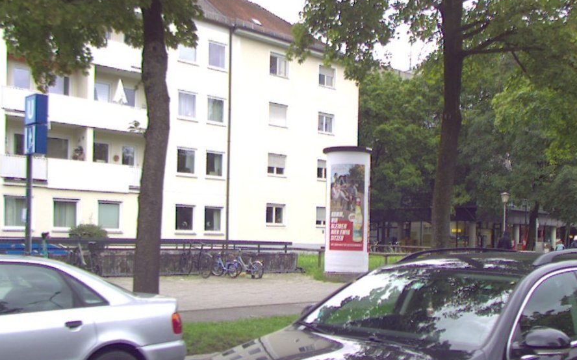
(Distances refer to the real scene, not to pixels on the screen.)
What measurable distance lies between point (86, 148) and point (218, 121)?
26.4 ft

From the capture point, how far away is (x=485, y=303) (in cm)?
484

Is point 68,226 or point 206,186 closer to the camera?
point 68,226

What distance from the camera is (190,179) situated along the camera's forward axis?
34400mm

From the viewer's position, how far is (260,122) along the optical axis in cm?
3798

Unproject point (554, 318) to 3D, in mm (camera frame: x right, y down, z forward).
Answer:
(1751, 880, 4229)

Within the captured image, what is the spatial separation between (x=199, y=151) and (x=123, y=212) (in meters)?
5.58

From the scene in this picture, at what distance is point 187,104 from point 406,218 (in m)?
23.2

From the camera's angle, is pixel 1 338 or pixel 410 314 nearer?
pixel 1 338

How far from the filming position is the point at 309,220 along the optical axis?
40343 millimetres

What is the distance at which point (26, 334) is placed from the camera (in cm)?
485

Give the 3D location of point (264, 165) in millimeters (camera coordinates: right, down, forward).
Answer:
(-1400, -800, 37981)

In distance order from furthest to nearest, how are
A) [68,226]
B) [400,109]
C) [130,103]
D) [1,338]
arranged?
[400,109], [130,103], [68,226], [1,338]

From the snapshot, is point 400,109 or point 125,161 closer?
point 125,161

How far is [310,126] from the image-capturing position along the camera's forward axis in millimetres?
40803

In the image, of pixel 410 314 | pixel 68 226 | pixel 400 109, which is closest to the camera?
pixel 410 314

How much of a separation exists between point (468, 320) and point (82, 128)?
2850 cm

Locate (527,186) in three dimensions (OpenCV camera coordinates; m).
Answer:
(15.92, 0.47, 43.42)

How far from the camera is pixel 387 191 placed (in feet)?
155

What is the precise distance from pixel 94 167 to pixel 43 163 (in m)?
2.47

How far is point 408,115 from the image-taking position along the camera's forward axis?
48666mm

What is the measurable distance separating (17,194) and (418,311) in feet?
86.3

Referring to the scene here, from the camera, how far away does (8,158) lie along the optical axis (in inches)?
1096
